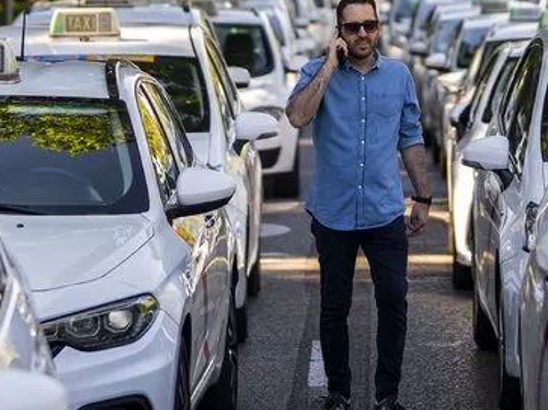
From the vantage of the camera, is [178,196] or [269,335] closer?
[178,196]

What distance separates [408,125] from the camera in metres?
9.41

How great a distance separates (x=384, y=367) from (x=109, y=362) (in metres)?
2.20

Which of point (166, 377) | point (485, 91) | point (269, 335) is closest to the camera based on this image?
point (166, 377)

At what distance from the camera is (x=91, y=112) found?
28.9 ft

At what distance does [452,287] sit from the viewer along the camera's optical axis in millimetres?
13947

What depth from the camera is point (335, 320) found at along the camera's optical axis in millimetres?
9409

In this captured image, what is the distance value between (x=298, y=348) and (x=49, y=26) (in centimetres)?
370

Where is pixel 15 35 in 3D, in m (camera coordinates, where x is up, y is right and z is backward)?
(0.95, -1.45, -13.48)

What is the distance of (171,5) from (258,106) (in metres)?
2.29

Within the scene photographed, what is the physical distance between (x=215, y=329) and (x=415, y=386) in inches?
74.7

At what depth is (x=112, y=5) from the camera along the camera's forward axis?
17252 millimetres

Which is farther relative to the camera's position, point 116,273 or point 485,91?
point 485,91

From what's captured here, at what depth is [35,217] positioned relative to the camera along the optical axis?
8.18m

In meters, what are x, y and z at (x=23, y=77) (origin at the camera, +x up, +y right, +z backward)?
(0.48, -0.95, -9.07)

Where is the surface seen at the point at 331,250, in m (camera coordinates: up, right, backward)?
(-0.18, 0.22, -9.33)

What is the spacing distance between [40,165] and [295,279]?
601 centimetres

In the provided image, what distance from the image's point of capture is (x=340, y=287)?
937 cm

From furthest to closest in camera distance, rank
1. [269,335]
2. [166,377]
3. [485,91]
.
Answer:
1. [485,91]
2. [269,335]
3. [166,377]

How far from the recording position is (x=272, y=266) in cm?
1515

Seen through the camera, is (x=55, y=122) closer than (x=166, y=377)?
No

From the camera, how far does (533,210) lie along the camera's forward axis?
31.9ft

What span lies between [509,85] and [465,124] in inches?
79.4
